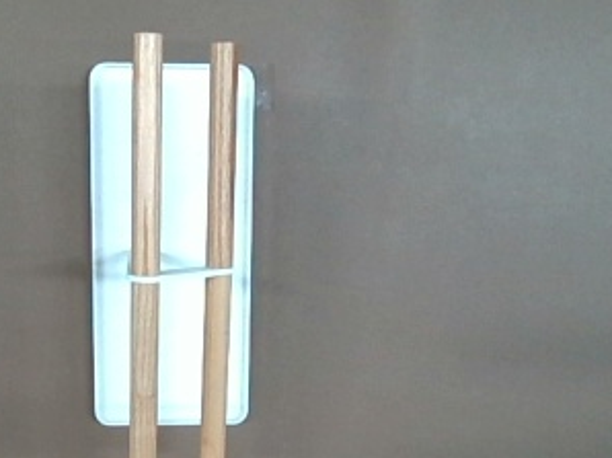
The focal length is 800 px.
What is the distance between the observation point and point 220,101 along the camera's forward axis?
42.2 centimetres

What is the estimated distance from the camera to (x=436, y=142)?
56.2 centimetres

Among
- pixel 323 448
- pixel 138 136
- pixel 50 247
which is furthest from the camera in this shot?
pixel 323 448

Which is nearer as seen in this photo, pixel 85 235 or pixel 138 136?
pixel 138 136

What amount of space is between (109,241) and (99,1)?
0.151 metres

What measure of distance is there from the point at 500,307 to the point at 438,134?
0.127 metres

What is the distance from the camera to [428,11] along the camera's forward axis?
1.822 ft

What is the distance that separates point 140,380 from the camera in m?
0.393

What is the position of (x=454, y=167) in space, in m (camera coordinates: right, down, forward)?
(0.097, -0.039, 0.566)

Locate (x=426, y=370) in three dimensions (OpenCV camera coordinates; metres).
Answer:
(0.083, 0.100, 0.571)

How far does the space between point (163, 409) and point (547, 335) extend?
0.903 ft

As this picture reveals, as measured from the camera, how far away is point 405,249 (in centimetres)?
56.2

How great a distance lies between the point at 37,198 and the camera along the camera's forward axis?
19.95 inches

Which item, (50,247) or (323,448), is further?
(323,448)

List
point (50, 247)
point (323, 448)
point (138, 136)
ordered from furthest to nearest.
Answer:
point (323, 448) > point (50, 247) > point (138, 136)

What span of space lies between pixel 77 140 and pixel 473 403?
0.330 metres

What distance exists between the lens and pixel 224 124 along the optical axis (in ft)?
1.391

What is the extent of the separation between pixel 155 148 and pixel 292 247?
0.573 ft

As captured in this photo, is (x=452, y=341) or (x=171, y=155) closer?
(x=171, y=155)

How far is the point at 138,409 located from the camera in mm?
395

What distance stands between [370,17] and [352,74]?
38 millimetres

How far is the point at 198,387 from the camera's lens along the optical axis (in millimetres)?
512

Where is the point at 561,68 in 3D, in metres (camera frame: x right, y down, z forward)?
(0.165, -0.103, 0.577)
